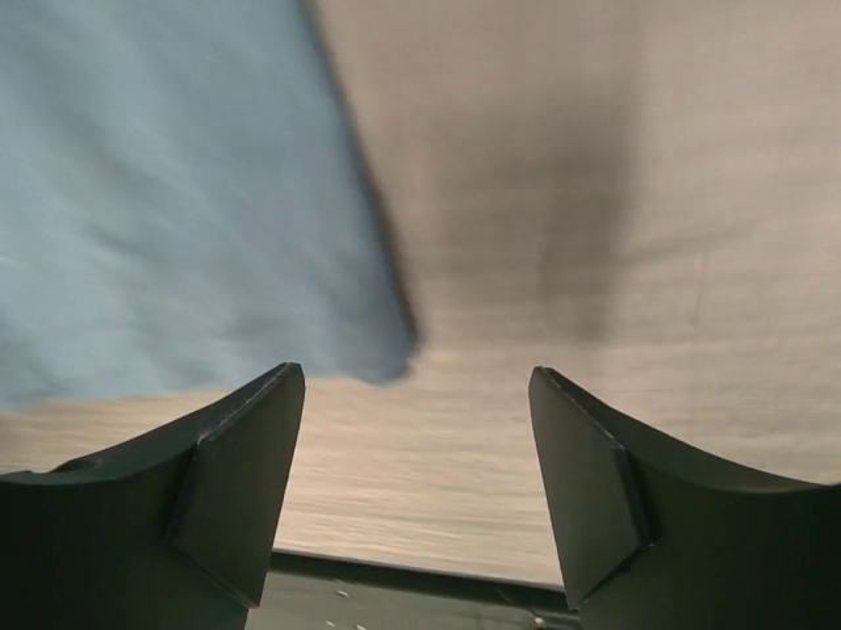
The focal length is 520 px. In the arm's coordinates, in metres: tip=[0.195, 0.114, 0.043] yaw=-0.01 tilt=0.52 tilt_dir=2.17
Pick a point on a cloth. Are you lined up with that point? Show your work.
Cloth: at (193, 246)
Going straight down, the gripper lands at: (441, 331)
Error right in the image ≈ -0.094 m
Error up in the image ≈ 0.021 m
Image right, in the arm's axes = (cos(yaw), sin(yaw)) = (cos(-0.01), sin(-0.01)) = (1.000, -0.010)
Image up, in the arm's axes = (-sin(yaw), cos(yaw)) = (0.010, 1.000)
Move = error right · image right + error up · image up = -0.094 · (1.000, -0.010) + 0.021 · (0.010, 1.000) = (-0.094, 0.022) m
Target = tip + move = (0.195, 0.114) + (-0.094, 0.022) = (0.101, 0.136) m
Distance to move = √((-0.094)² + 0.022²) = 0.097 m
Lined up (within 0.02 m)? 0.097 ≥ 0.02, so no
